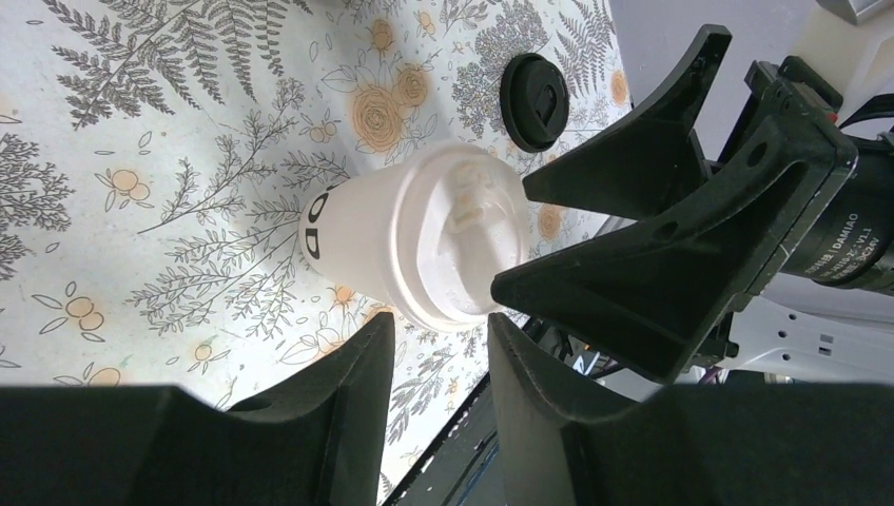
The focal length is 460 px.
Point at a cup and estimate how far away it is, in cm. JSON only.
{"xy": [414, 231], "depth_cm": 18.6}
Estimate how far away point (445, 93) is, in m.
0.350
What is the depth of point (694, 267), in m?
0.154
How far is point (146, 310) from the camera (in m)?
0.221
